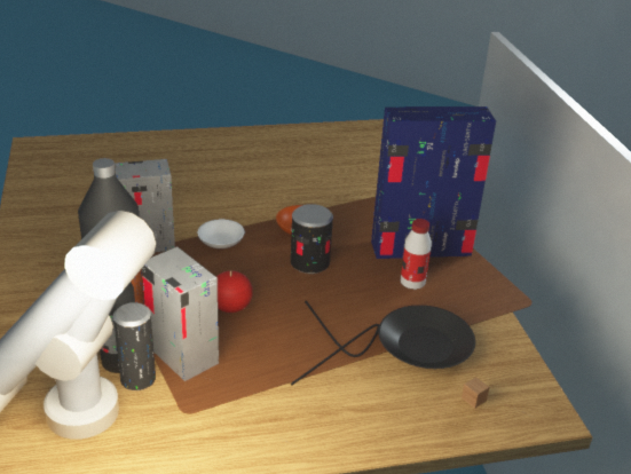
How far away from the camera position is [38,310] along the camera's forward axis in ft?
3.49

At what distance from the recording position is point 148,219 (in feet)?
4.97

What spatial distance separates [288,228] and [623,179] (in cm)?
63.2

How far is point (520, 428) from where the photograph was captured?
1229 millimetres

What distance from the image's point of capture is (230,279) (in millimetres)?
1388

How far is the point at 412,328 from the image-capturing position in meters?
1.40

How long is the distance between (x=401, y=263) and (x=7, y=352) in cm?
74.0

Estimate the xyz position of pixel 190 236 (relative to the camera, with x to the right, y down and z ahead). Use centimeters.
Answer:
(-24.2, -0.1, 161.0)

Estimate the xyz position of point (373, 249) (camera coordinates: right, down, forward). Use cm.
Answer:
(11.3, 2.3, 159.5)

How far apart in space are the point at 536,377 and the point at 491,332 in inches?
4.70

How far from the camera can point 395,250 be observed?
5.141 ft

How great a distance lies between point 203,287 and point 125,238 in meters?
0.23

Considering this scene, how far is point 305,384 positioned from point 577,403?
2.453 feet

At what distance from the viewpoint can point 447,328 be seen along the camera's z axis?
1.40 meters

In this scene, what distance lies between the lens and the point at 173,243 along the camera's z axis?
61.31 inches

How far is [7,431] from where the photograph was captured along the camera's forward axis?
1.18m

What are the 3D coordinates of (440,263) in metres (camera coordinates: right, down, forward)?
(0.237, 0.051, 1.570)
